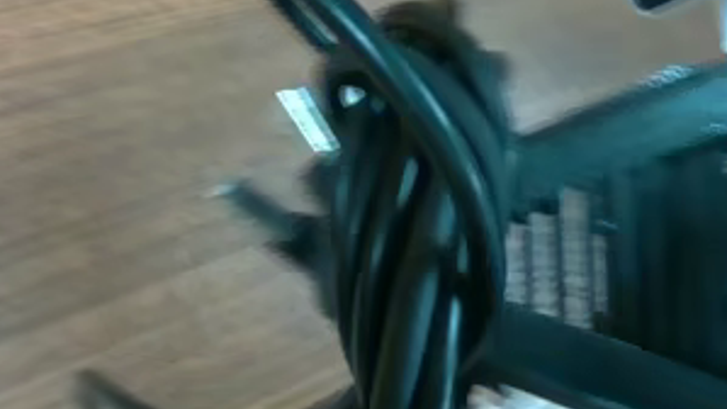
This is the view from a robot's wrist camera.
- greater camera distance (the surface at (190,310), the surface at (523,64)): The surface at (523,64).
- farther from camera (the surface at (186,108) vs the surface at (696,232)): The surface at (186,108).
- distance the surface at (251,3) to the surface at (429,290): 0.225 metres.
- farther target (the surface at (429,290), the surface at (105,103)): The surface at (105,103).
